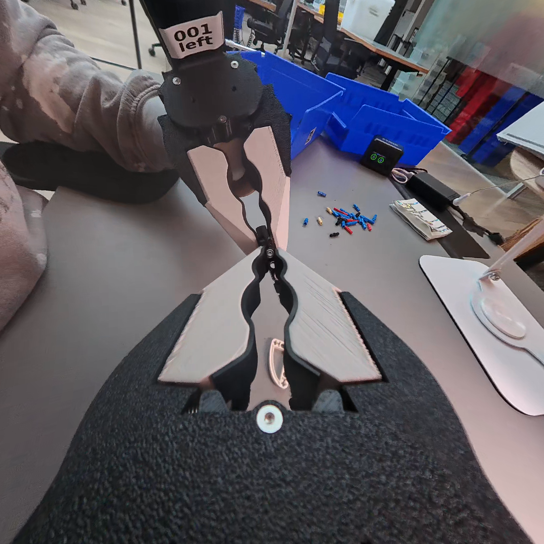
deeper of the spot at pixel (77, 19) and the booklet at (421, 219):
the spot at pixel (77, 19)
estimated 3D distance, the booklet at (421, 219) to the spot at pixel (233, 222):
0.42 meters
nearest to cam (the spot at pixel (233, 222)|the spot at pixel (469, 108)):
the spot at pixel (233, 222)
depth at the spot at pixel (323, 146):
0.56 meters
